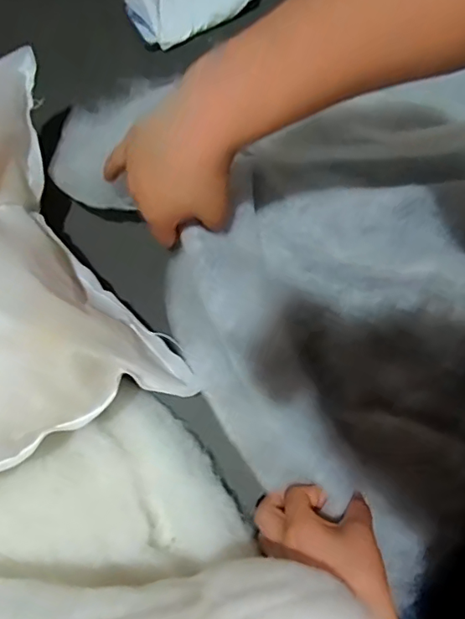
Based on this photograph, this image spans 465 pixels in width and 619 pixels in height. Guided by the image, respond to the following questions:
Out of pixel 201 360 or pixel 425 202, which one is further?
pixel 425 202

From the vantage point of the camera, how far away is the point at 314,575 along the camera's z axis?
32.5cm

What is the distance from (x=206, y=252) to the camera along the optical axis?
1.424 feet

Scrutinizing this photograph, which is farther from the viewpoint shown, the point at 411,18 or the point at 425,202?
the point at 425,202

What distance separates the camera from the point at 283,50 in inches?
12.63

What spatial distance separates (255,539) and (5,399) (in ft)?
0.784

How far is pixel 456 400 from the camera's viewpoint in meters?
0.462

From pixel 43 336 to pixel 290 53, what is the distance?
248 mm

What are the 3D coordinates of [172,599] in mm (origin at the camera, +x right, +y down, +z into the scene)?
(-43, 210, 349)

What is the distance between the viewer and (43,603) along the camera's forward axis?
359 mm

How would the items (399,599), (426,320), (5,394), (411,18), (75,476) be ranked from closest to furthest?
(411,18) → (5,394) → (399,599) → (75,476) → (426,320)

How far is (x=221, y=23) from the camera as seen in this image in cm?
67.5

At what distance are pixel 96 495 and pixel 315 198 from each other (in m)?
0.348

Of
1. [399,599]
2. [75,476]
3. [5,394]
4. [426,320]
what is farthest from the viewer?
[426,320]

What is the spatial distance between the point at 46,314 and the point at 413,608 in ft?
1.254

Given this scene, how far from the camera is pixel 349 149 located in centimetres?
53.1

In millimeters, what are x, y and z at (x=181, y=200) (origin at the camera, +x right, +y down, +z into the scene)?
(-38, -82, 395)

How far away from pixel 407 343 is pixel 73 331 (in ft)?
1.043

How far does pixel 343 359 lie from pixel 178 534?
23.1 centimetres

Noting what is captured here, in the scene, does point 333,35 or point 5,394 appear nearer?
point 333,35

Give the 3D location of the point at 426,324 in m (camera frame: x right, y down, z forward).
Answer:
(0.199, 0.017, 0.499)

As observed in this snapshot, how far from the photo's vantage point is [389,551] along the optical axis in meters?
0.418

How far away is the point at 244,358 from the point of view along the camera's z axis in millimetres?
427
